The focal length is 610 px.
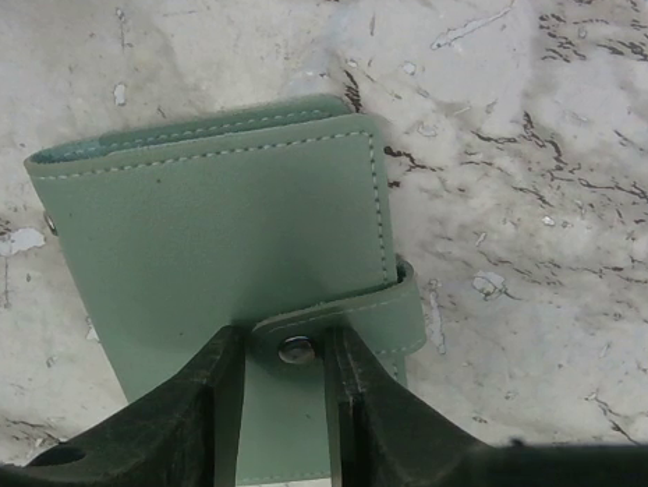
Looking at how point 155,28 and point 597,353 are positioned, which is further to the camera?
point 597,353

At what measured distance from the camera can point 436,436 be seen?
7.9 centimetres

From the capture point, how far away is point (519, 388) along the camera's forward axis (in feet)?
0.553

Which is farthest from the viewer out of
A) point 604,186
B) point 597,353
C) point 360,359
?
point 597,353

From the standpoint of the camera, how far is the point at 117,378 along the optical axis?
0.166m

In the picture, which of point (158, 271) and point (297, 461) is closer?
point (158, 271)

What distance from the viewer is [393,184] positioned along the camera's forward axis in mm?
142

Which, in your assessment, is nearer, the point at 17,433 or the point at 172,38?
the point at 172,38

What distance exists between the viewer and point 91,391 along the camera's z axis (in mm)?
181

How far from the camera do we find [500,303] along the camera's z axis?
0.156 m

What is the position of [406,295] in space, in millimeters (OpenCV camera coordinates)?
(20, 13, 147)

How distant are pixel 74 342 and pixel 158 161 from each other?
0.229 ft

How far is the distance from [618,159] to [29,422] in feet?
0.609

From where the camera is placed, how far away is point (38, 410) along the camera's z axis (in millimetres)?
187

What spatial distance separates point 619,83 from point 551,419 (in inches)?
3.75

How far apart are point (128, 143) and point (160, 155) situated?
0.035 ft

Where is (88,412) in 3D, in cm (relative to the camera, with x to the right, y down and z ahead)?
(-7.4, 5.3, 18.6)

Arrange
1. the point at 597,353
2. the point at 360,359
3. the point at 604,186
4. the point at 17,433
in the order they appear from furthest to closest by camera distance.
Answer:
the point at 17,433, the point at 597,353, the point at 604,186, the point at 360,359

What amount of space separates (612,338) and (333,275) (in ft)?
0.249

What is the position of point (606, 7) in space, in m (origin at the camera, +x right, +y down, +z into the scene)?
(0.056, -0.047, 0.122)

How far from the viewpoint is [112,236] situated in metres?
0.144

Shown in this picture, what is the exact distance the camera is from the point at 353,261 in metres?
0.147

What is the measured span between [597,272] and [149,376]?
12.0cm
